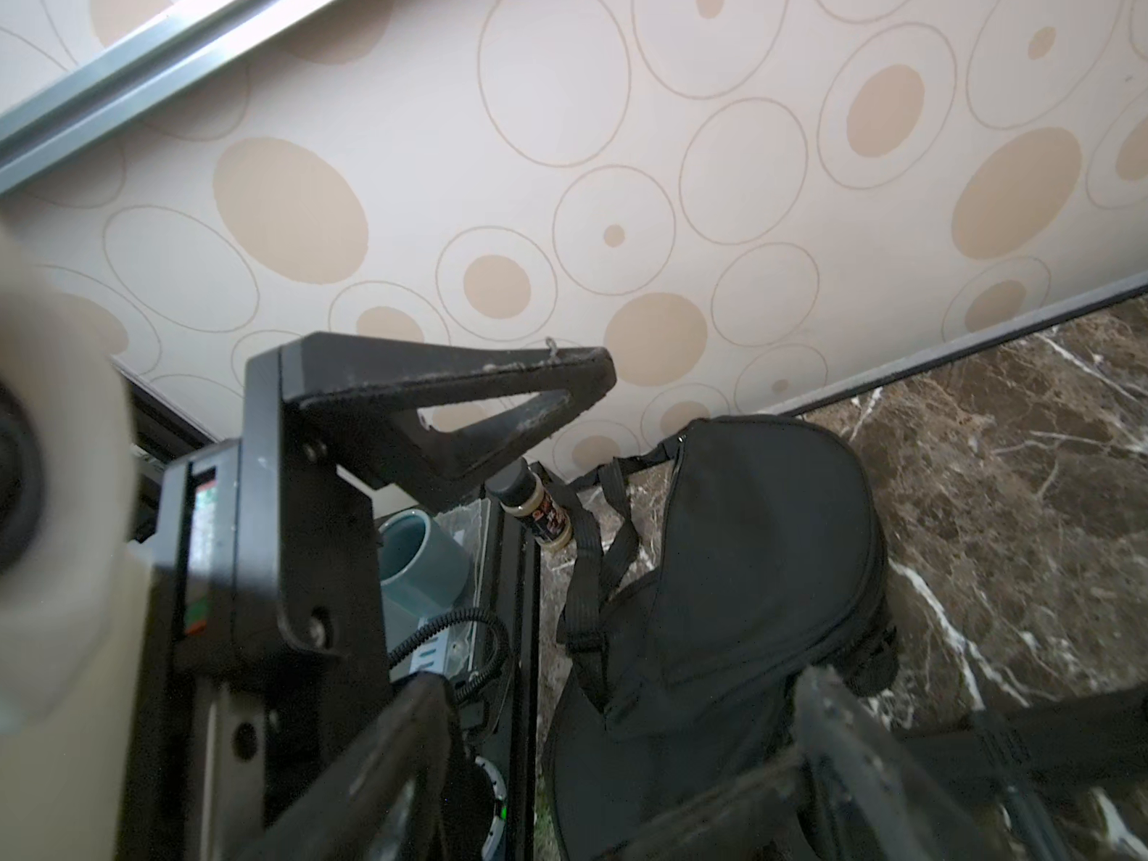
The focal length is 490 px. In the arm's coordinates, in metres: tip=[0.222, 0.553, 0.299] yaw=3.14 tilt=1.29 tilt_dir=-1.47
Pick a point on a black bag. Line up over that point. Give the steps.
Black bag: pixel (762, 596)
Going straight down, the gripper lands: below the picture
Offset right in the picture: about 0.016 m
Offset up in the picture: about 0.143 m
Picture right, in the arm's axes = (cos(yaw), sin(yaw)) = (cos(3.14), sin(3.14)) = (-1.000, 0.002)
Picture up, in the arm's axes = (-sin(yaw), cos(yaw)) = (-0.002, -1.000)
Move = offset right * picture right + offset up * picture up = 0.016 * (-1.000, 0.002) + 0.143 * (-0.002, -1.000) = (-0.016, -0.143) m
New position = tip + move = (0.222, 0.553) + (-0.016, -0.143) = (0.206, 0.410) m
Length of the move = sqrt((-0.016)^2 + (-0.143)^2) = 0.144 m
Already lined up (within 0.02 m)? 0.144 >= 0.02, so no
